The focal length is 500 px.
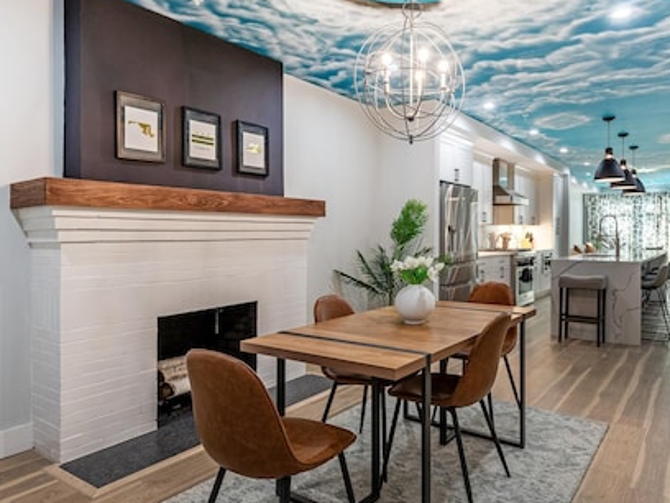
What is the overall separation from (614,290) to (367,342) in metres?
4.18

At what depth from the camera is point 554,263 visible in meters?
5.60

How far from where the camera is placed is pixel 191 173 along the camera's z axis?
3.62 m

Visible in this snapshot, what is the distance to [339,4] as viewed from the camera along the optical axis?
3.15 metres

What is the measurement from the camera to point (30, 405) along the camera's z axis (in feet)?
10.3

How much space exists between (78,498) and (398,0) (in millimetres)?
3170

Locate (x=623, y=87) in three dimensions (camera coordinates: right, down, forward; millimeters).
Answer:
(2809, -1593, 4492)

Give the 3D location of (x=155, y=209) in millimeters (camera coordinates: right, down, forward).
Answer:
(-1060, -259, 3188)

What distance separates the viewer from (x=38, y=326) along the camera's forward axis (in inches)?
121

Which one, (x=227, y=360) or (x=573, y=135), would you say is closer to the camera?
(x=227, y=360)

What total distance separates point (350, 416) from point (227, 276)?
1.32 meters

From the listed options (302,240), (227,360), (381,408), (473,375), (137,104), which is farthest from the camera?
(302,240)

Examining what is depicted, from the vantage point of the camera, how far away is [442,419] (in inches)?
114

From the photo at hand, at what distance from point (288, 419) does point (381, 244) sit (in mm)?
3550

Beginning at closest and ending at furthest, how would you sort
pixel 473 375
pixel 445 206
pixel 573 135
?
pixel 473 375, pixel 445 206, pixel 573 135

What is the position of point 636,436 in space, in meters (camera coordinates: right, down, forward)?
(1.82, 1.12, 2.86)

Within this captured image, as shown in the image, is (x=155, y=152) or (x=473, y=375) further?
(x=155, y=152)

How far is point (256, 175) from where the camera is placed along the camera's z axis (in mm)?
4067

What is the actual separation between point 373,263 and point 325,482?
3050 mm

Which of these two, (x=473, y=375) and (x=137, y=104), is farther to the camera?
(x=137, y=104)

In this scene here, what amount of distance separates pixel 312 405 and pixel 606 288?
3525mm

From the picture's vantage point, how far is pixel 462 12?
3133mm

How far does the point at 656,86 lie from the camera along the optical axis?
4.40 m
